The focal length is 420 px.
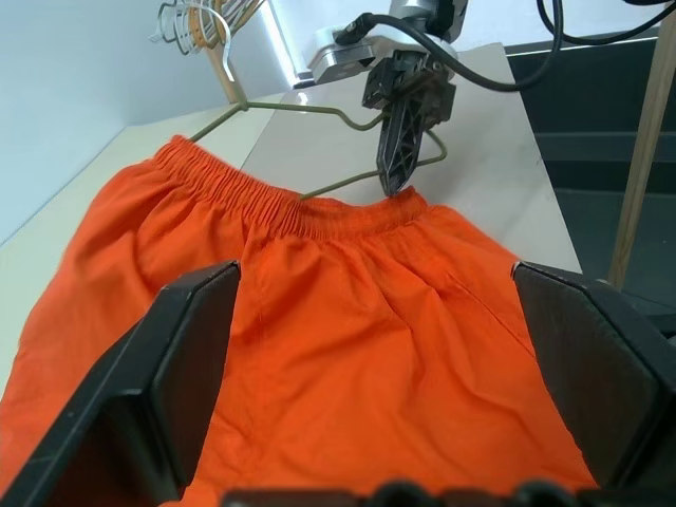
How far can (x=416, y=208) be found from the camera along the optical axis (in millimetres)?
369

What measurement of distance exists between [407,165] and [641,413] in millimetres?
307

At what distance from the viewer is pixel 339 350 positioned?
0.297 m

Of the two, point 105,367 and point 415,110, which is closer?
point 105,367

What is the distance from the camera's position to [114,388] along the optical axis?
0.061 metres

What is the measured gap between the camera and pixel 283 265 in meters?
0.321

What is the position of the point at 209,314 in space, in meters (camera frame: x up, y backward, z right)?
(-0.012, -0.079, -0.025)

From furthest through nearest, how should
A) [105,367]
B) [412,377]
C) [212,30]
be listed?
[212,30] > [412,377] > [105,367]

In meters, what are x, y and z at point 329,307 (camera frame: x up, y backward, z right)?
(-0.042, -0.314, -0.008)

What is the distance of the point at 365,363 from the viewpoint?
286 millimetres

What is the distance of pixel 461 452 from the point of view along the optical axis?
23.7 centimetres

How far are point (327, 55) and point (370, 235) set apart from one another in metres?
0.145

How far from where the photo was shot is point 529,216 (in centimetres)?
37.0

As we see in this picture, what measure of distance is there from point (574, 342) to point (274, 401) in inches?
9.54

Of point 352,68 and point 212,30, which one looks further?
point 212,30

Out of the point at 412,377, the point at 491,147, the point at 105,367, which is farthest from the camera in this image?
the point at 491,147

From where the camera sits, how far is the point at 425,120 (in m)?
0.347

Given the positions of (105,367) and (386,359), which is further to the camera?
(386,359)

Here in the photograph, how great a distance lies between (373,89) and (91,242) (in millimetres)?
239

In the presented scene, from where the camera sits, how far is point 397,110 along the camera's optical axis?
33.2cm

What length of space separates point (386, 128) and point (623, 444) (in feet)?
1.018

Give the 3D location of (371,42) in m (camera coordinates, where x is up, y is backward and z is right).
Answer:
(0.156, -0.312, 0.023)

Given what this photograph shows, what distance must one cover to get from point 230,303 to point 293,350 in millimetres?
214
